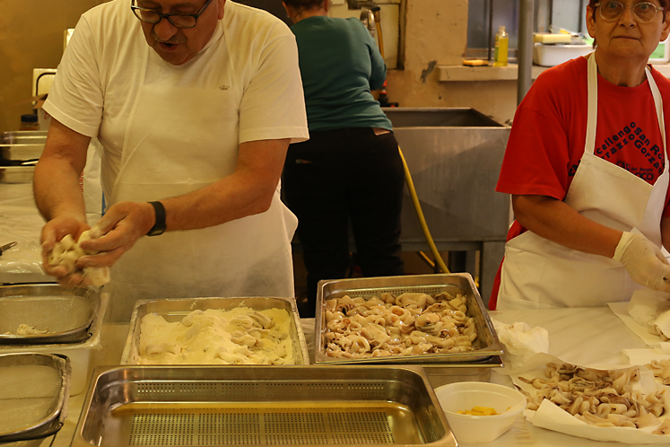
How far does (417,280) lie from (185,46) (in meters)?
0.86

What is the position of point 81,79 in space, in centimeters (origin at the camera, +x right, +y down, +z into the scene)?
(-67, -38, 207)

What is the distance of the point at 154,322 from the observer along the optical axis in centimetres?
184

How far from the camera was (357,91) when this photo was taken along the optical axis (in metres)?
3.82

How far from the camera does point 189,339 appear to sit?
1.76m

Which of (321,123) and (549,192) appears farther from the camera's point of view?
(321,123)

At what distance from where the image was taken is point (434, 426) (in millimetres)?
1370

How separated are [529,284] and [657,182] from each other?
0.47 meters

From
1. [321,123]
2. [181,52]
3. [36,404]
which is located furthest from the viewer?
[321,123]

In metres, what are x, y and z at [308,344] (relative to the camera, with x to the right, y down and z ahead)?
(-0.06, 0.29, 1.89)

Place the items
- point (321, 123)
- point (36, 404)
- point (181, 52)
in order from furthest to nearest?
point (321, 123) > point (181, 52) > point (36, 404)

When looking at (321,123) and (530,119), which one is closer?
(530,119)

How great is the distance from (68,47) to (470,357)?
4.42 feet

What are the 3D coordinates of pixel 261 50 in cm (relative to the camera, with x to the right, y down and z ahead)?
(-20, -47, 211)

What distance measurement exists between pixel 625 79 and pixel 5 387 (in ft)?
5.87

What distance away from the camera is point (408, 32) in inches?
208

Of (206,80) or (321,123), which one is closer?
(206,80)

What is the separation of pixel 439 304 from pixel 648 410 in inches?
22.5

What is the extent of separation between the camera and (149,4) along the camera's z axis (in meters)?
1.93

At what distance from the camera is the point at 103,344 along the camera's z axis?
1895mm

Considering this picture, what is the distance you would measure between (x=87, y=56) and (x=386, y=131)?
2.03 m

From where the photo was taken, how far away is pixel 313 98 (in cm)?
381

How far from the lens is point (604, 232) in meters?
2.12
